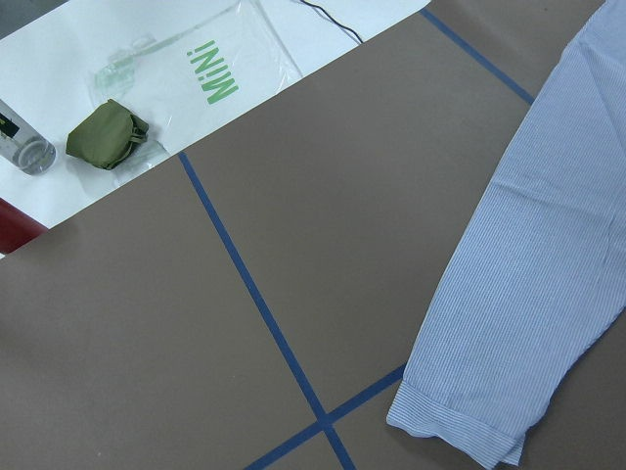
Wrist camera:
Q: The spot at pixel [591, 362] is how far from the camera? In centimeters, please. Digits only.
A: 41.6
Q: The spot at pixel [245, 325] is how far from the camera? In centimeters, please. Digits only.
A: 49.8
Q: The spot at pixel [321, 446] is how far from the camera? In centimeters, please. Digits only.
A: 43.0
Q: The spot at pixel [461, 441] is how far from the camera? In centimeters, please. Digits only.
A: 40.1
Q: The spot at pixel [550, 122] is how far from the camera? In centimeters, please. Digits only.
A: 52.9
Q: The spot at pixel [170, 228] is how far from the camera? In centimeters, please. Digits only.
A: 57.5
